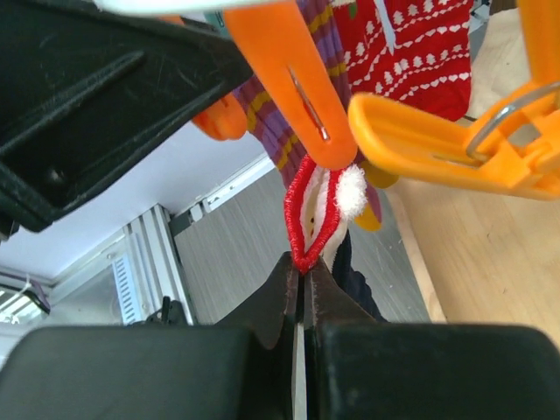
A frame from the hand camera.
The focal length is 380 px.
Query: Estimate the extra distance from the camera to the surface at [549, 304] compared with the surface at [104, 172]. No need to be exact. Say it as you would aloud.
Result: two hundred ninety-one millimetres
Query: How far from the camera would you say the surface at [160, 269] is? No need to be exact. Say it as you would aloud.
Result: six hundred ninety millimetres
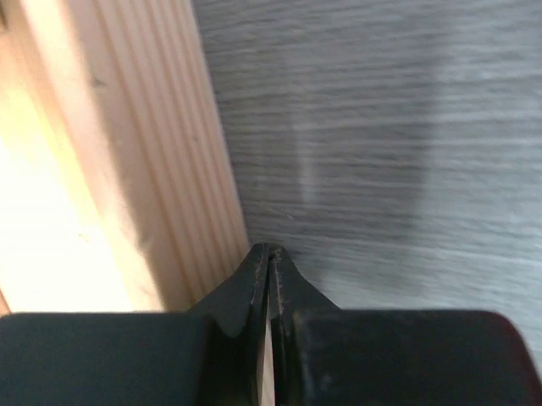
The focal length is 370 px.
Query: Estimate the extra distance from the camera to the surface at [226, 90] compared with the surface at [451, 65]. No need to be exact. Say it as you would aloud.
Result: thirty-three millimetres
Query: How far from the camera would you say the surface at [482, 97] is? No need to be exact. Say it as you would aloud.
Result: one hundred millimetres
